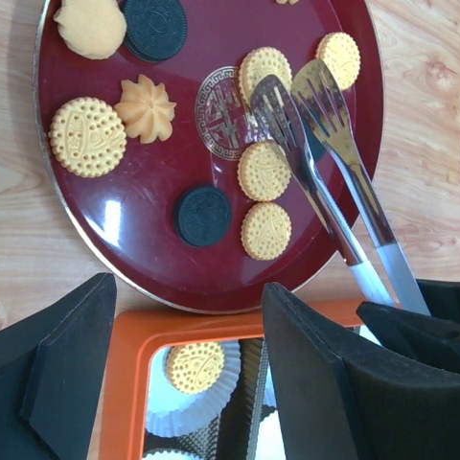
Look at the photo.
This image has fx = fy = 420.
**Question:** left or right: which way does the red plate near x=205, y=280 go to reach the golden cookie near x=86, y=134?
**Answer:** Left

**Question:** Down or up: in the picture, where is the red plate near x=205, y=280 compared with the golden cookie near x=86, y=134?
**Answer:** Down

